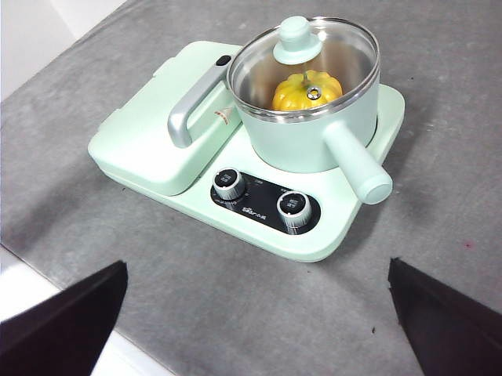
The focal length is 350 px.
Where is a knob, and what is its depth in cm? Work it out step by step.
Pixel: (293, 204)
Endpoints: (287, 192), (302, 225)
Size in the image = sqrt((302 - 287)**2 + (225 - 192)**2) = 36 px
Real size ~ 3.7 cm
Depth = focal length * real size / size in the image = 350 * 3.7 / 36 = 36.0 cm
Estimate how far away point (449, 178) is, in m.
0.409
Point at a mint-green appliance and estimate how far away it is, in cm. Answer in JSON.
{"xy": [176, 145], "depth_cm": 41.5}
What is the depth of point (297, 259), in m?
0.349
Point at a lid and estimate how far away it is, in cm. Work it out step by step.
Pixel: (337, 47)
Endpoints: (229, 69), (379, 69)
Size in the image = 379 - 229 = 150 px
Real size ~ 16.0 cm
Depth = focal length * real size / size in the image = 350 * 16.0 / 150 = 37.3 cm
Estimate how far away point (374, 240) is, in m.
0.387
